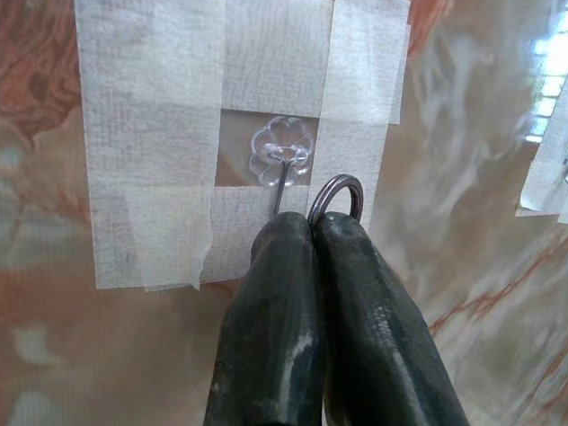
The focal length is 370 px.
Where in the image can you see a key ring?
[336, 196]

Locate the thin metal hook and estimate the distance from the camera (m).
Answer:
(281, 183), 0.118 m

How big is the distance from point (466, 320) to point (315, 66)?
8.13 inches

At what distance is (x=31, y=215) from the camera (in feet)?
0.283

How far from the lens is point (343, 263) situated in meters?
0.070

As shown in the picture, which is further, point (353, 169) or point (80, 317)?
point (353, 169)

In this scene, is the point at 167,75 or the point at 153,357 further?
the point at 153,357

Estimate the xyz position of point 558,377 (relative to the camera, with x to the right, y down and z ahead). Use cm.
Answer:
(30.7, 18.4, 41.1)

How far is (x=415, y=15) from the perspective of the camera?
118 mm

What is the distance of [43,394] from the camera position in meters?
0.105

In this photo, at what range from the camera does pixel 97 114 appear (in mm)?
85

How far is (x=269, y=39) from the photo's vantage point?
3.82 inches

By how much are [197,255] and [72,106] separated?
0.171 ft

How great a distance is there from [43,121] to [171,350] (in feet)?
0.259

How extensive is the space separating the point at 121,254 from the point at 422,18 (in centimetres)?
12.1

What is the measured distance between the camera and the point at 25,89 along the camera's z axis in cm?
7.6

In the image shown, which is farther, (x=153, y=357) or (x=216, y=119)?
(x=153, y=357)

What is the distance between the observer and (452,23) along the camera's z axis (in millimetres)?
129

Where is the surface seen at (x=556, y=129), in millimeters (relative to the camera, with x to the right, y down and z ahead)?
(152, -46, 202)
